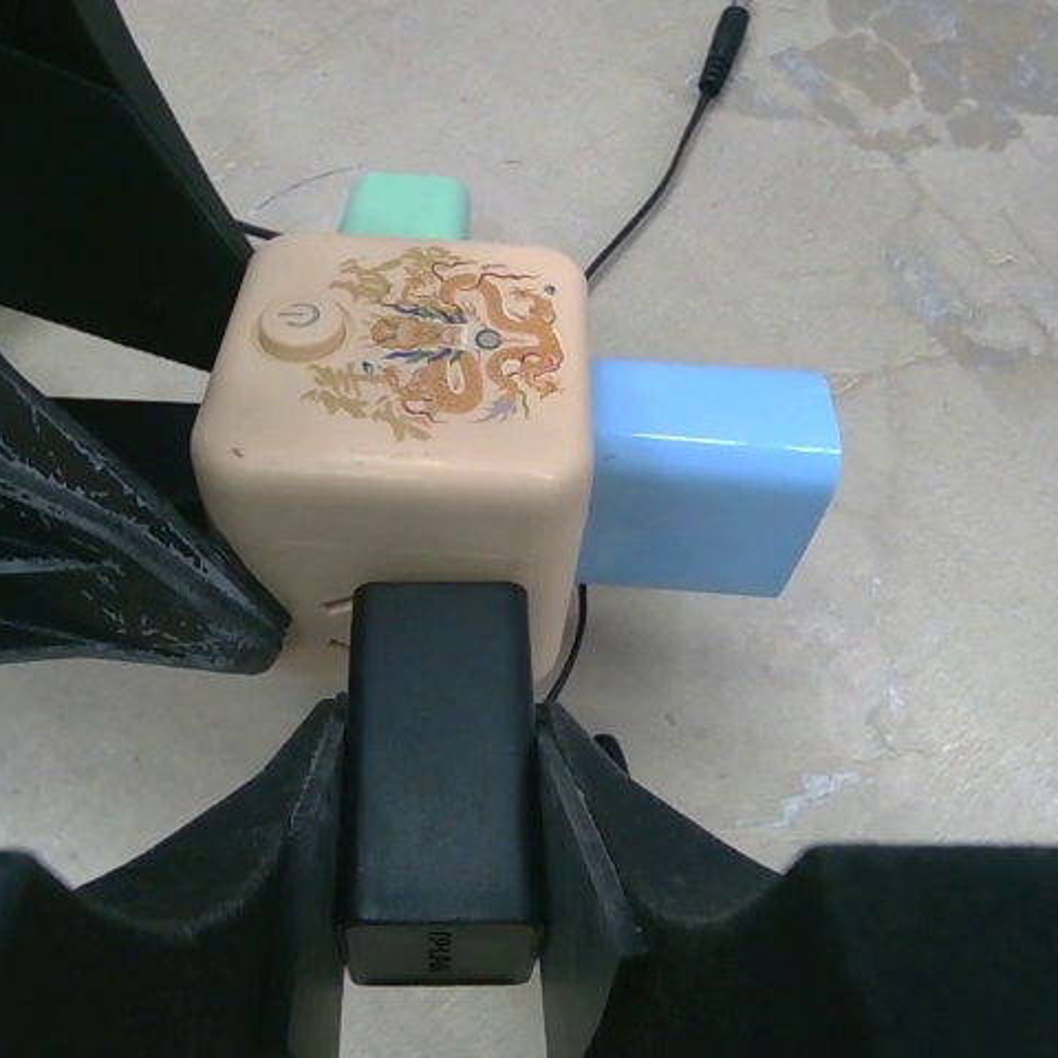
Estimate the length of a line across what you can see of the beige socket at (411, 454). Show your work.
Physical size: about 5.4 cm
Edge pixels: (192, 445), (591, 463)
Size in pixels = sqrt((591 - 192)^2 + (463 - 445)^2) = 399 px
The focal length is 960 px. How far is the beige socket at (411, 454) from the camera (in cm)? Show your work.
Distance = focal length * physical size / size in pixels = 960 * 5.4 / 399 = 13.0 cm
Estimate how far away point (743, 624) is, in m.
0.227
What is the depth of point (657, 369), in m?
0.160
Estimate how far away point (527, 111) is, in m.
0.266
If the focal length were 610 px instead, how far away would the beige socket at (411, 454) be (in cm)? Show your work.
Distance = focal length * physical size / size in pixels = 610 * 5.4 / 399 = 8.3 cm
